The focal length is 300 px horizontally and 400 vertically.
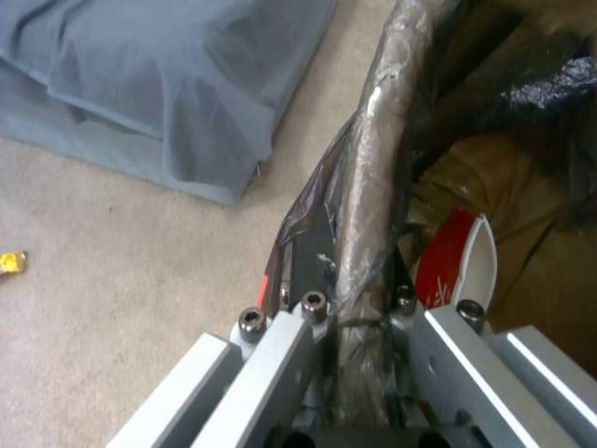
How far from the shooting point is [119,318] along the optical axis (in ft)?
1.814

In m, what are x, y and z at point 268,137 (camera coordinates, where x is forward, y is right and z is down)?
(0.462, -0.046, -0.104)

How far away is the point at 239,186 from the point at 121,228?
0.282 meters

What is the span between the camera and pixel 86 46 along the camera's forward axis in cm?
40.8

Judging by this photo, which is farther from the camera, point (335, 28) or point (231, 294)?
point (335, 28)

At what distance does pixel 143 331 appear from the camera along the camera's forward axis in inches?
20.92

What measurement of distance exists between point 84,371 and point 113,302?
0.318ft

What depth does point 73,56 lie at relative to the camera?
416mm

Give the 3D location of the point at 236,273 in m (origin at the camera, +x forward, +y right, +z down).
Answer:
(0.552, -0.112, 0.061)

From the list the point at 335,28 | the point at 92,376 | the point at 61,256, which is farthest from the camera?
the point at 335,28

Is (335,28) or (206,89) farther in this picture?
(335,28)

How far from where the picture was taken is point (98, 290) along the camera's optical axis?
1.935 feet

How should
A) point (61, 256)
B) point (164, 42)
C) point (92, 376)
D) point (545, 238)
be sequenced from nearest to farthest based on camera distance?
1. point (545, 238)
2. point (164, 42)
3. point (92, 376)
4. point (61, 256)

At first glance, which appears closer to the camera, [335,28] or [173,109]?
[173,109]

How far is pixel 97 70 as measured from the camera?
41.3 centimetres

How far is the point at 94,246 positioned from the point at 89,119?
0.234 metres

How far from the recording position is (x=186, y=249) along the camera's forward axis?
0.599m

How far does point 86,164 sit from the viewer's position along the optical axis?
783mm

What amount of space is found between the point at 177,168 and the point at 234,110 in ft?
0.357

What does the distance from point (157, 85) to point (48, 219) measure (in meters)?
0.529

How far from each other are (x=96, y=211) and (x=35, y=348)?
9.49 inches

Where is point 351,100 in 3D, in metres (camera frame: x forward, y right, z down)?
(0.714, 0.125, -0.226)

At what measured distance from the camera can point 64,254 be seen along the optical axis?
650 millimetres
